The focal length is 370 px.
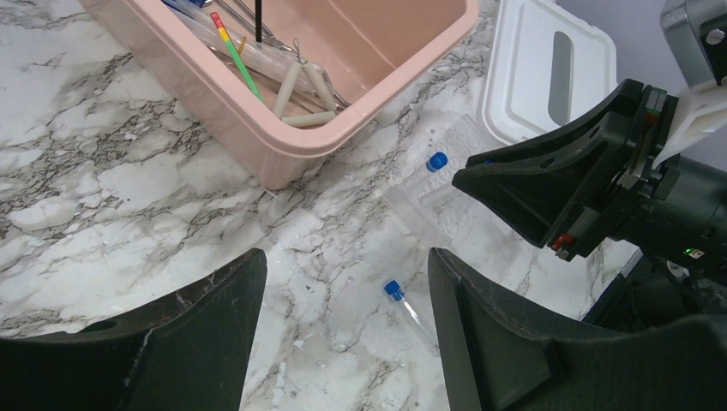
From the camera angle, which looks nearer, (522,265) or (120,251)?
(120,251)

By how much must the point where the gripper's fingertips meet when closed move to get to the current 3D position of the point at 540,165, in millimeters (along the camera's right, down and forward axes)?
(113, -46, 77)

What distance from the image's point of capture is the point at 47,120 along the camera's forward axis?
0.949ft

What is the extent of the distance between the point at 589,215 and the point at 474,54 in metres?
0.339

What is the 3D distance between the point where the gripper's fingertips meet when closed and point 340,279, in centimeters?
19.1

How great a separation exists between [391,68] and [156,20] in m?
0.216

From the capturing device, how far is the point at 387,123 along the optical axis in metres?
0.403

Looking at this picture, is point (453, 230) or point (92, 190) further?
point (453, 230)

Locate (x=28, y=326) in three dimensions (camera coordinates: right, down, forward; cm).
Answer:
(-22.9, 7.9, 24.9)

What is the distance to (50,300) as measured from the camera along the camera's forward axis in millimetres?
257

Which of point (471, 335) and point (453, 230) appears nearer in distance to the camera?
point (471, 335)

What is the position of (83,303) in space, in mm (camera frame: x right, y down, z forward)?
(-203, 67, 263)

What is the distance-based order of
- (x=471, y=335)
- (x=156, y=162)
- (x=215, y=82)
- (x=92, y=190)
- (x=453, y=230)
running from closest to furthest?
(x=471, y=335) → (x=215, y=82) → (x=92, y=190) → (x=156, y=162) → (x=453, y=230)

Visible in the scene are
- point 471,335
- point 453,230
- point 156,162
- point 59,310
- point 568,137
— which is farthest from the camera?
point 453,230

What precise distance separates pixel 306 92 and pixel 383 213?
0.140 m

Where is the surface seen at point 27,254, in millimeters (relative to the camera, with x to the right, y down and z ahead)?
(-240, 32, 260)

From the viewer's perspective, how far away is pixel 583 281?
436mm

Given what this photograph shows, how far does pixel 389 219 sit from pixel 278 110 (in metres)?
0.147

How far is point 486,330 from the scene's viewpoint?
0.082 meters

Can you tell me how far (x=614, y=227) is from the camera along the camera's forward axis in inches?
8.14

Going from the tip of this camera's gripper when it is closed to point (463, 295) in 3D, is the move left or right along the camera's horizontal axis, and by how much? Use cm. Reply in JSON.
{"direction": "right", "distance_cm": 3.3}

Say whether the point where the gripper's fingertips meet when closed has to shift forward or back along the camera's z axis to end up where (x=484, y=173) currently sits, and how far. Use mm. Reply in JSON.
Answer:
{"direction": "forward", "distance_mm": 113}

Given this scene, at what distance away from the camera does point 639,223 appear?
0.204 m

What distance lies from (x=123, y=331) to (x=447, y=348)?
0.088 metres

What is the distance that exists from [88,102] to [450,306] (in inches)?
13.39

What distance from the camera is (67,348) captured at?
0.154 ft

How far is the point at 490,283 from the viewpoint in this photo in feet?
0.343
